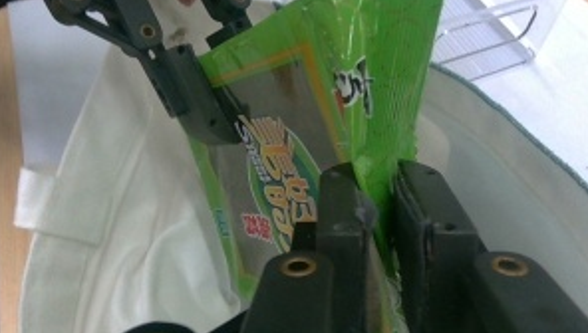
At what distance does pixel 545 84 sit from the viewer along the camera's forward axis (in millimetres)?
333

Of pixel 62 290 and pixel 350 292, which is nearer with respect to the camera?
pixel 350 292

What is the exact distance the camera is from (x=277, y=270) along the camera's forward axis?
70 millimetres

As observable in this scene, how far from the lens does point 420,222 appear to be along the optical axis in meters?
0.07

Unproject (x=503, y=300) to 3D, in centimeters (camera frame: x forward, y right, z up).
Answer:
(5.8, 3.0, -1.9)

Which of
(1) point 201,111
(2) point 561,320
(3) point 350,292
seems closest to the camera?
(2) point 561,320

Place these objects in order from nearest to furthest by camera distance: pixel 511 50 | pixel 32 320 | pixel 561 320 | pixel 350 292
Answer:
pixel 561 320, pixel 350 292, pixel 32 320, pixel 511 50

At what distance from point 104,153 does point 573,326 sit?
20.3cm

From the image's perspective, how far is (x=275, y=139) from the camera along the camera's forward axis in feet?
0.41

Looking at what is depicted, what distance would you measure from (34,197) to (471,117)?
0.18m

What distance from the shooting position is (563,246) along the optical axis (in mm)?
173

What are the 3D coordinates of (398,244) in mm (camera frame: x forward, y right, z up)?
(87, 22, -16)

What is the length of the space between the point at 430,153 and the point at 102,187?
6.46 inches

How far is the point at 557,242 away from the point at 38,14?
1.494ft

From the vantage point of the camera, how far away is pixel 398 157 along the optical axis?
0.308ft

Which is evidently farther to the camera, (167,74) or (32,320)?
(32,320)

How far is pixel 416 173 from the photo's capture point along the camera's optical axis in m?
0.09

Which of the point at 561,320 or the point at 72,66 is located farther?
the point at 72,66

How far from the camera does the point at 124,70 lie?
0.22 metres

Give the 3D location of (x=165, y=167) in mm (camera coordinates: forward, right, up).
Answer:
(251, -71, -1)

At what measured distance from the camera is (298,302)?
0.205 feet

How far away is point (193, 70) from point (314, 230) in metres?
0.09

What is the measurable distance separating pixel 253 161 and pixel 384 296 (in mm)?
72
